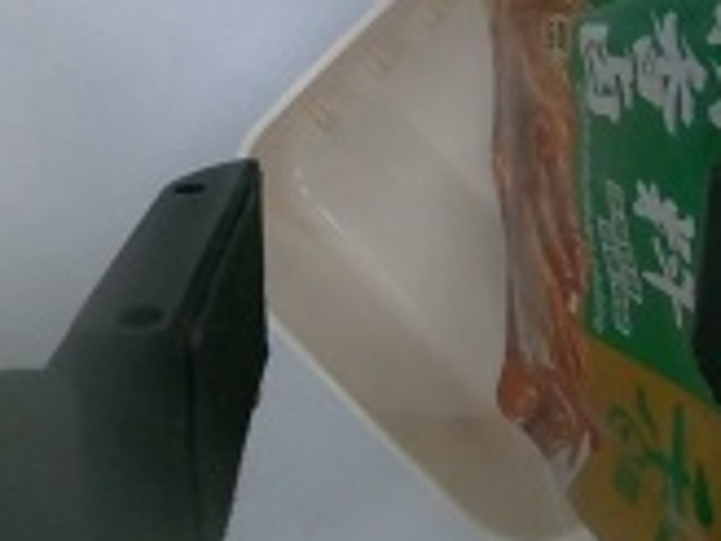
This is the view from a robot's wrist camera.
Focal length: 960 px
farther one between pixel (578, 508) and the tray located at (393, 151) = The tray located at (393, 151).
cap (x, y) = Not in view.
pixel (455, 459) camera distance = 30.3 cm.
